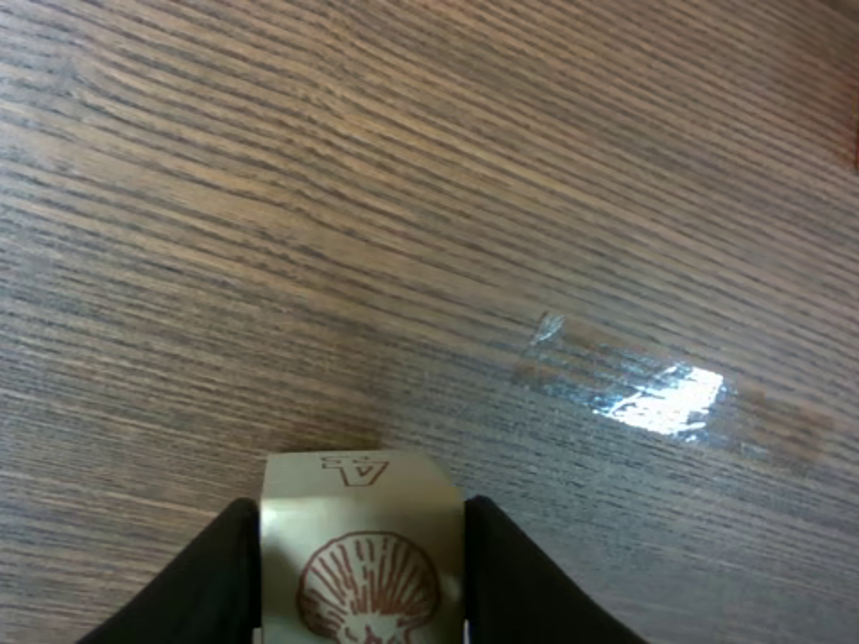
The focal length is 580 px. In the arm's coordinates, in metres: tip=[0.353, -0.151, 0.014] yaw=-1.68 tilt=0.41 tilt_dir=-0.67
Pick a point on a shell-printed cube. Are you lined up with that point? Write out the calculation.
Shell-printed cube: pixel (351, 519)
Spot straight below the gripper: (361, 529)
Gap right in the picture ≈ -0.004 m
Gap up in the picture ≈ 0.006 m
Picture right, in the arm's axes = (cos(yaw), sin(yaw)) = (cos(-1.68), sin(-1.68)) = (-0.109, -0.994)
Picture up, in the arm's axes = (-sin(yaw), cos(yaw)) = (0.994, -0.109)
Move = gap right · picture right + gap up · picture up = -0.004 · (-0.109, -0.994) + 0.006 · (0.994, -0.109) = (0.006, 0.003) m
Target = tip + move = (0.353, -0.151) + (0.006, 0.003) = (0.359, -0.148) m
Distance to move = √(0.006² + 0.003²) = 0.007 m
Lined up (within 0.02 m)? 0.007 < 0.02, so yes
